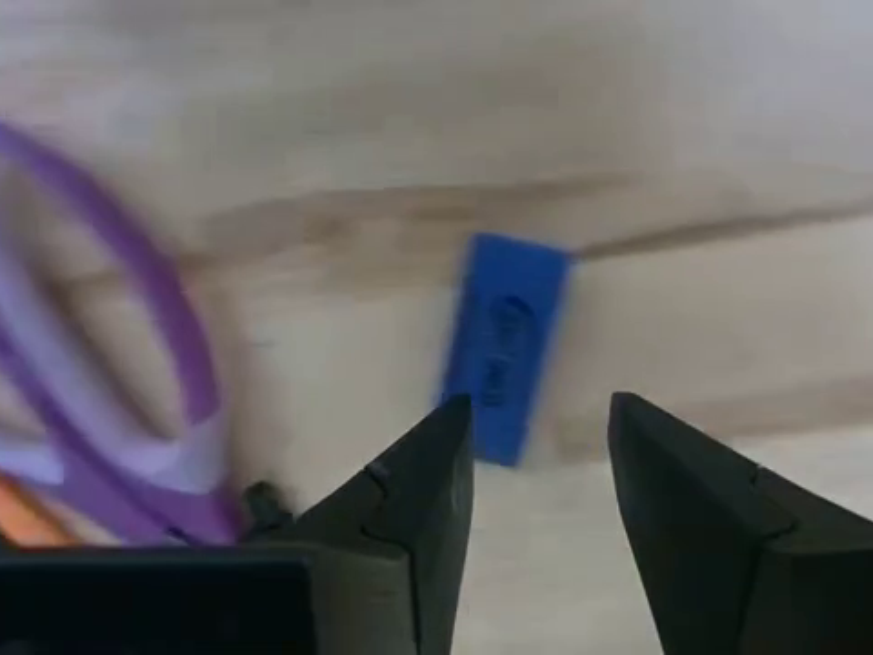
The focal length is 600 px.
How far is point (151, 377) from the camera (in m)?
0.138
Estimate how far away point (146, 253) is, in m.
0.127
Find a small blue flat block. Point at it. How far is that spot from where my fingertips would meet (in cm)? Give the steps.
Where the fingertips would meet: at (555, 429), depth ≈ 10.9 cm
Small blue flat block: at (508, 346), depth ≈ 12.4 cm
Ahead = object depth - fingertip depth = 12.4 - 10.9 = 1.5 cm
Right of the fingertips ≈ -0.8 cm
Down from the fingertips ≈ -1.5 cm
Total distance = sqrt(ahead^2 + right^2 + down^2) = sqrt(1.5^2 + (-0.8)^2 + (-1.5)^2) = 2.3 cm
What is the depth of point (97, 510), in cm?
14.4
